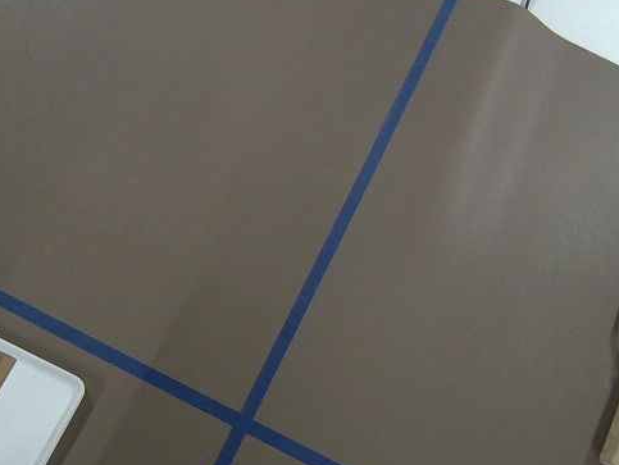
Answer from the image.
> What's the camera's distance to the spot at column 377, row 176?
18.4 in
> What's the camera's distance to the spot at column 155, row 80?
18.3 in
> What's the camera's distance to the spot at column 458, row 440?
16.5 in
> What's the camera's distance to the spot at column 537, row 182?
19.0 in
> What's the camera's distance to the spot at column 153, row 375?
15.9 in
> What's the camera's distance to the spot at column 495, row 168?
18.9 in
